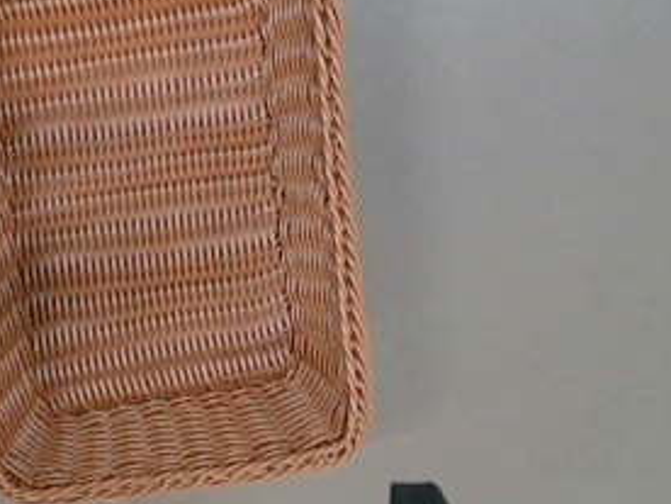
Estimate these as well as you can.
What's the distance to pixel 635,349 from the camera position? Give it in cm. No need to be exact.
It's about 68 centimetres away.
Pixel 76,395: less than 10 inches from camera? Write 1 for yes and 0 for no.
0
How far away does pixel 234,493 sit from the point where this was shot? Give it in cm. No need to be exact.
I'd say 66 centimetres.
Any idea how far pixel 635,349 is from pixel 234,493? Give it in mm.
Approximately 287 millimetres.
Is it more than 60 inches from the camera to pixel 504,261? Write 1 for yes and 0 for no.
0
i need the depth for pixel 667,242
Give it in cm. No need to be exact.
66 centimetres, roughly.
